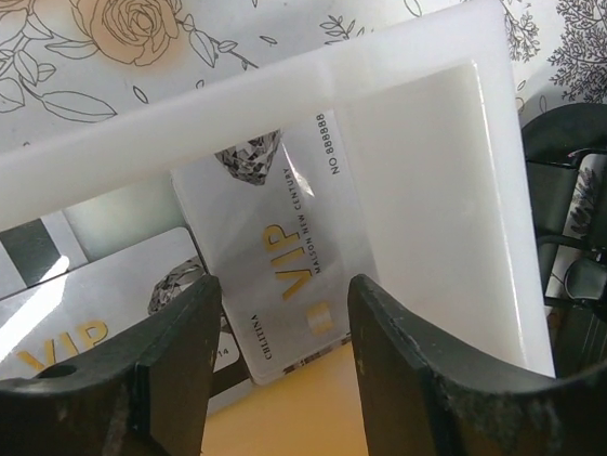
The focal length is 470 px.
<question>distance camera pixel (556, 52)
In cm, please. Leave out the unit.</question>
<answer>19.8</answer>
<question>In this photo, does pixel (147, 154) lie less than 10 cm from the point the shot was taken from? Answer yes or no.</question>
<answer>Yes.</answer>
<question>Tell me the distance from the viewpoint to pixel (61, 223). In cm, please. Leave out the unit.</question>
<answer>13.7</answer>
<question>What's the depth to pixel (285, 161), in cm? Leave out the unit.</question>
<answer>15.8</answer>
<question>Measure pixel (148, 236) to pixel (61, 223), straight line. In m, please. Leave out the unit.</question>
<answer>0.026</answer>
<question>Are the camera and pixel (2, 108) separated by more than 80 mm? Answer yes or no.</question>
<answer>Yes.</answer>
